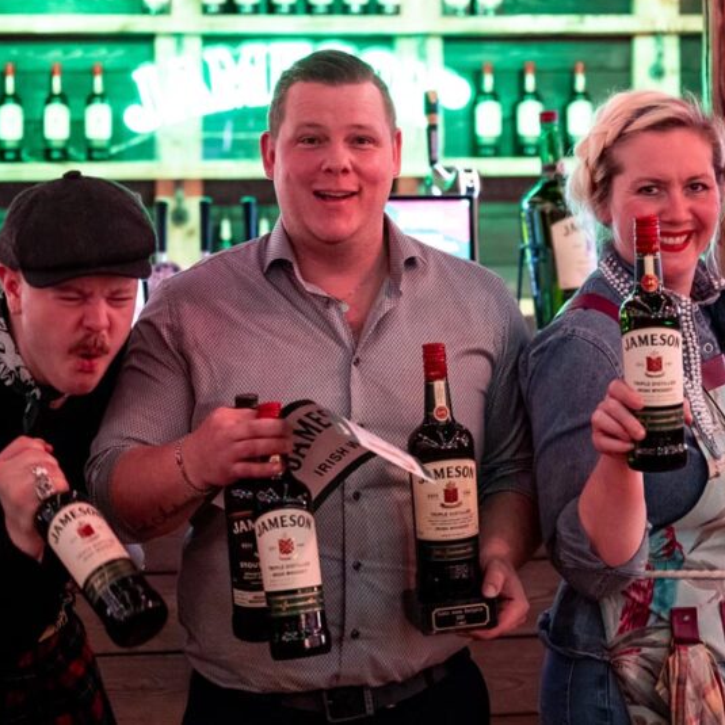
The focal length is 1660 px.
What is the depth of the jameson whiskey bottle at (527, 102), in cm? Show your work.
Endpoints: (534, 62), (520, 154)
True size ≈ 28.6 cm
Size in the image = √((534 − 520)² + (154 − 62)²) = 93 px
Distance from the camera = focal length × true size / size in the image = 1660 × 28.6 / 93 = 510.5 cm
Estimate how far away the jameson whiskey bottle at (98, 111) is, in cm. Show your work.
Endpoints: (98, 63), (98, 160)
True size ≈ 28.9 cm
Size in the image = 160 − 63 = 97 px
Distance from the camera = focal length × true size / size in the image = 1660 × 28.9 / 97 = 494.6 cm
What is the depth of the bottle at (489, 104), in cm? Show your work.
Endpoints: (487, 62), (487, 156)
True size ≈ 28.9 cm
Size in the image = 156 − 62 = 94 px
Distance from the camera = focal length × true size / size in the image = 1660 × 28.9 / 94 = 510.4 cm
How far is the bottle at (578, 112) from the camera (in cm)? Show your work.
Endpoints: (585, 64), (568, 153)
True size ≈ 28.0 cm
Size in the image = √((585 − 568)² + (153 − 64)²) = 91 px
Distance from the camera = focal length × true size / size in the image = 1660 × 28.0 / 91 = 510.8 cm
